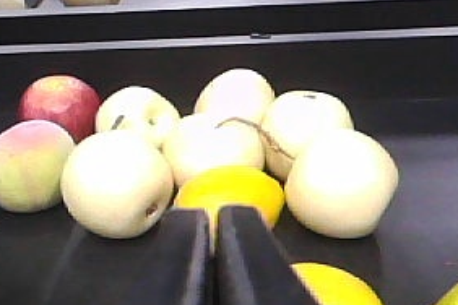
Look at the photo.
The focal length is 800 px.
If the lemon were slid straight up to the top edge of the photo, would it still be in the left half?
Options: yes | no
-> no
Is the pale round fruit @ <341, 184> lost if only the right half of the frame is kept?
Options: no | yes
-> no
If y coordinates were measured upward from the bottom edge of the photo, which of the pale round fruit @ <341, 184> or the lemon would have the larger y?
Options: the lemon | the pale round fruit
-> the pale round fruit
